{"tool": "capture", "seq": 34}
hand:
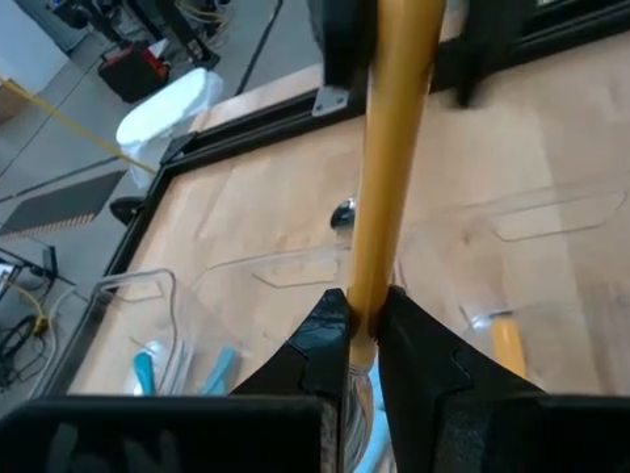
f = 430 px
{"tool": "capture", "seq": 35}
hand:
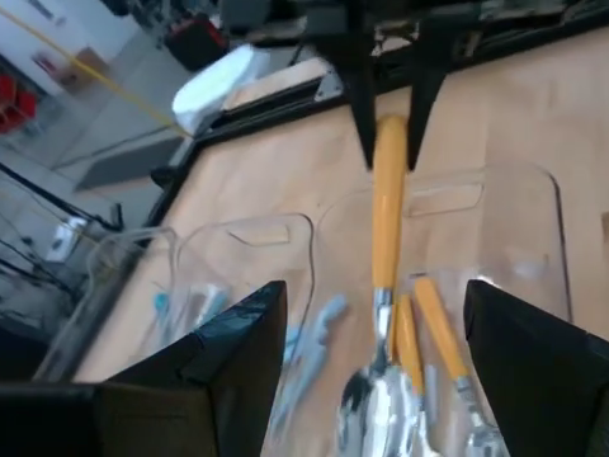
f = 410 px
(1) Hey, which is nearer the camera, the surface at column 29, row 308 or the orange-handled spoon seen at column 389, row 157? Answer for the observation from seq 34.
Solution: the orange-handled spoon seen at column 389, row 157
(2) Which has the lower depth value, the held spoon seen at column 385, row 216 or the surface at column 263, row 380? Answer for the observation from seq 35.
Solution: the surface at column 263, row 380
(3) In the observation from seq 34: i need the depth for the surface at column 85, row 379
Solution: 0.50m
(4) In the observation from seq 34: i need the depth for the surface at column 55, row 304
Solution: 2.48m
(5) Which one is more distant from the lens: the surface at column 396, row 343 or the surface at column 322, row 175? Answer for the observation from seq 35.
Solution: the surface at column 322, row 175
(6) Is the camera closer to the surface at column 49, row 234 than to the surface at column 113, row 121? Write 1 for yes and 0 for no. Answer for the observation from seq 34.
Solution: 1
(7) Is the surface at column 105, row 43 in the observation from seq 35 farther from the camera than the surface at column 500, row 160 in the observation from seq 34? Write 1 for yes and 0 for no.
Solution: 1
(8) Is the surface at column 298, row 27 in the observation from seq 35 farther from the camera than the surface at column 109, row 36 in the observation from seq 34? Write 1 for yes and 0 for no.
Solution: 0
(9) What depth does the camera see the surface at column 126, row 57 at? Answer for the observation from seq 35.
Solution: 5.24m
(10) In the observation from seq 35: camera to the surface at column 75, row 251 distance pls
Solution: 3.12m
